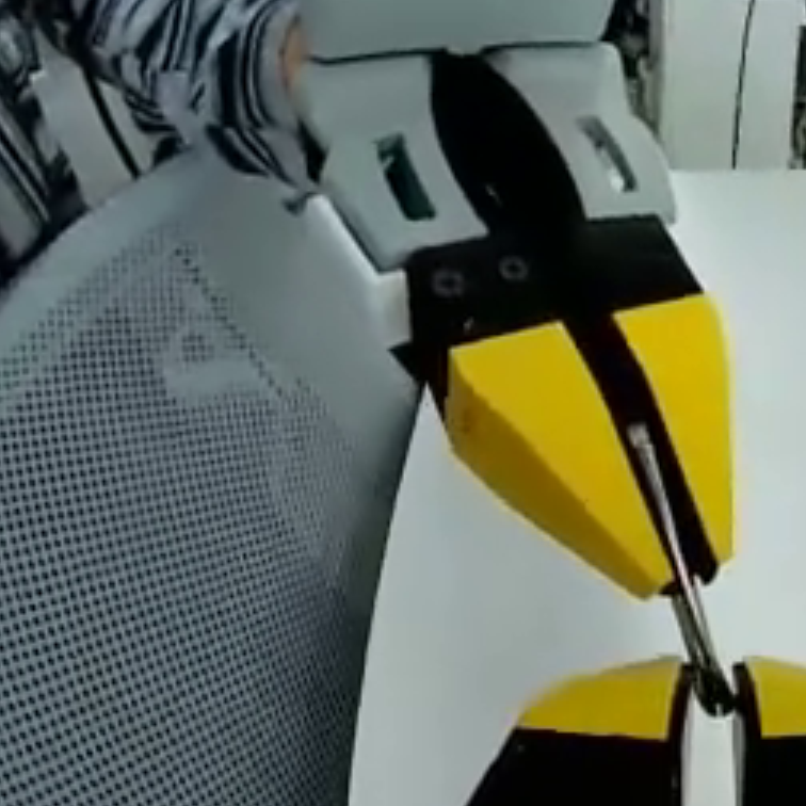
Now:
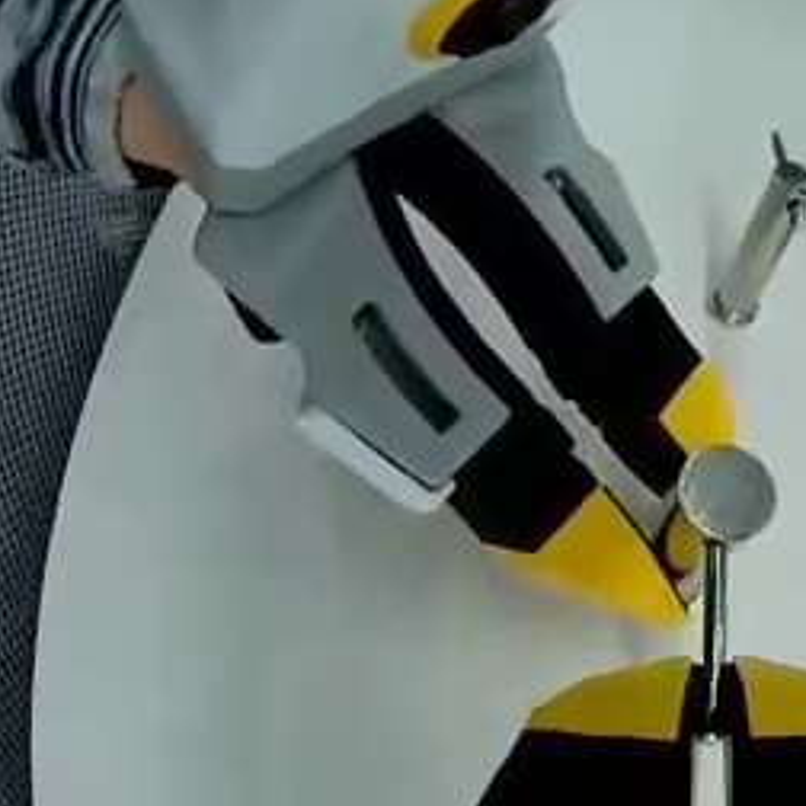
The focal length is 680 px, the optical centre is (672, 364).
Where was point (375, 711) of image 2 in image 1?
out of view
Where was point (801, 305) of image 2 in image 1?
out of view
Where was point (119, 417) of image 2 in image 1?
[383, 712]
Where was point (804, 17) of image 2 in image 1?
out of view
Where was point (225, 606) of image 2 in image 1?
out of view
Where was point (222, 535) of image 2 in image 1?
out of view
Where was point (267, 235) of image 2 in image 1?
moved
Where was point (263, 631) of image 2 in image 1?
out of view
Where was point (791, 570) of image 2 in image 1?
out of view
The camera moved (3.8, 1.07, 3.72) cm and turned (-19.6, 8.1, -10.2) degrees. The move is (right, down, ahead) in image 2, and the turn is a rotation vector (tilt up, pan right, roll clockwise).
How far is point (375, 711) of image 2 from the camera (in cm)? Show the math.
Same point in image 1: out of view, so can't triangulate
Depth by eye ≈ 14.6 cm
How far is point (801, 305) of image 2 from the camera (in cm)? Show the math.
Same point in image 1: out of view, so can't triangulate
Depth by eye ≈ 25.0 cm
